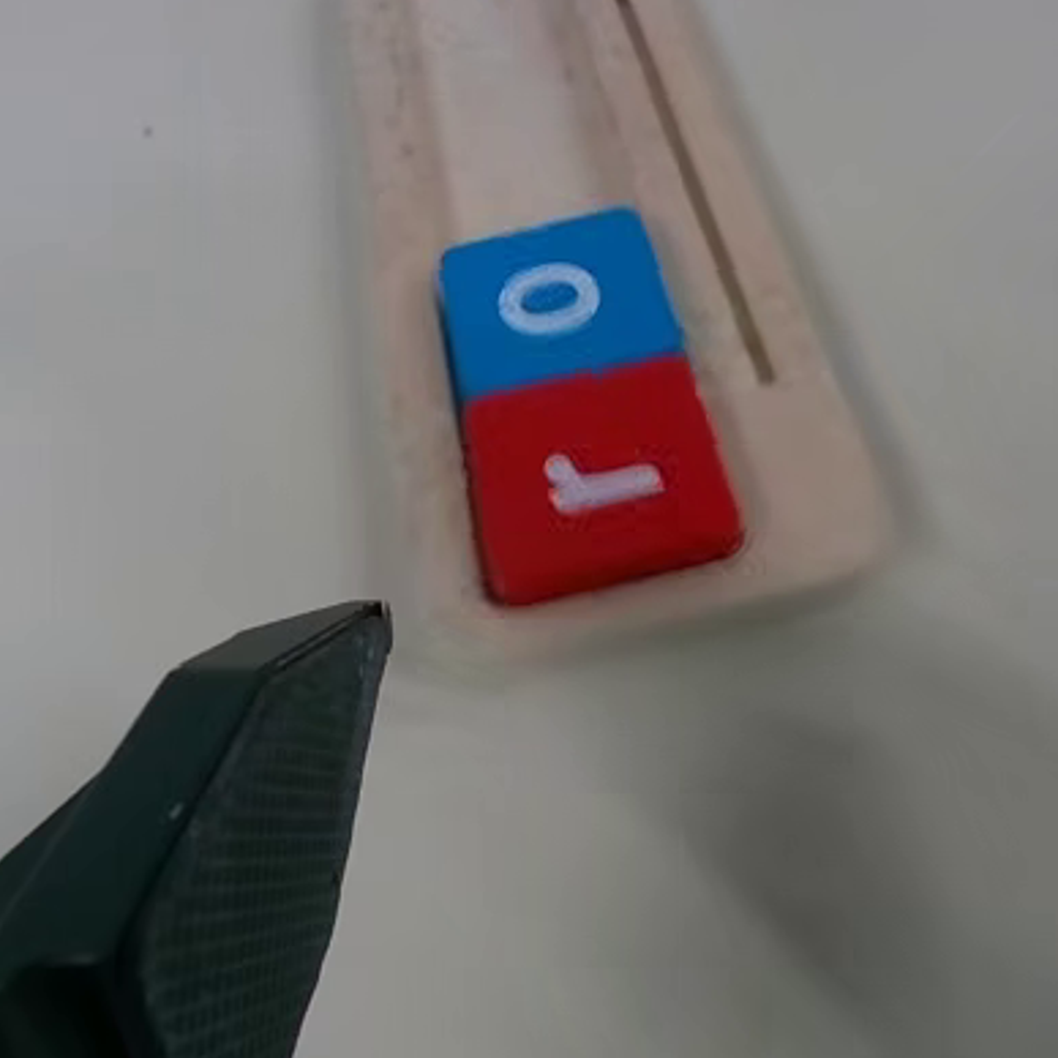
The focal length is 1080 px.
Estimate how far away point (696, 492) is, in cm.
13.3
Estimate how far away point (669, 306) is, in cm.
14.8
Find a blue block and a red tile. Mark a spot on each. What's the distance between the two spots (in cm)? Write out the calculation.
Blue block: pixel (554, 301), depth ≈ 15.0 cm
Red tile: pixel (598, 473), depth ≈ 13.5 cm
Gap across the image ≈ 2.7 cm
Depth gap = 15.0 − 13.5 = 1.5 cm
Straight-line distance = √(gap across the image² + depth gap²) = √(2.7² + 1.5²) = 3.1 cm
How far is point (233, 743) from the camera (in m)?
0.067
